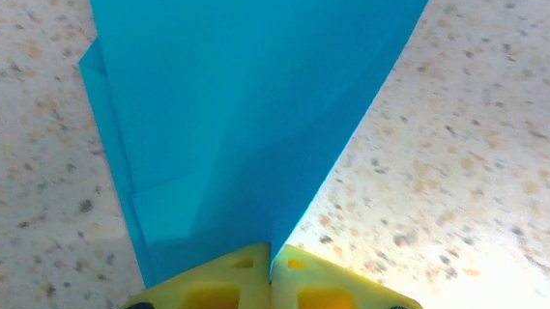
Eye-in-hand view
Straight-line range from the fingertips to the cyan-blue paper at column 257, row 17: 2.8 inches.
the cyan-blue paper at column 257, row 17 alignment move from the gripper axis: Left: 0.2 inches, up: 2.0 inches.
